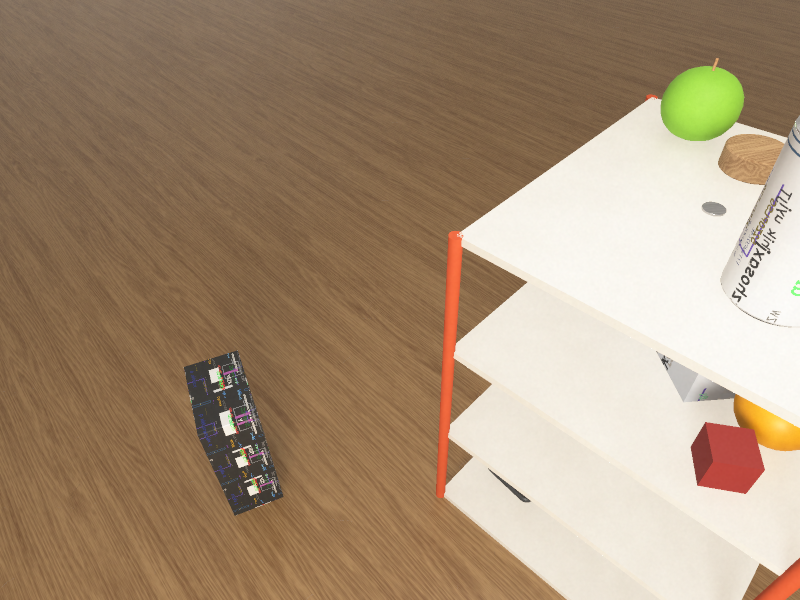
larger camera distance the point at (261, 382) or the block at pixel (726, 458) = the point at (261, 382)
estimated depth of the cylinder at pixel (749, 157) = 47.9 centimetres
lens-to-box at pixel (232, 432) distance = 60.4 centimetres
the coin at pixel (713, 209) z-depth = 45.9 centimetres
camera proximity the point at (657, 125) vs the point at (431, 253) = the point at (657, 125)
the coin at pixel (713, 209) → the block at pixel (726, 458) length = 19.2 centimetres
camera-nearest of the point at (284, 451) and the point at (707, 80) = the point at (707, 80)
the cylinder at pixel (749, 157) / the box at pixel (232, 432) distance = 54.6 centimetres
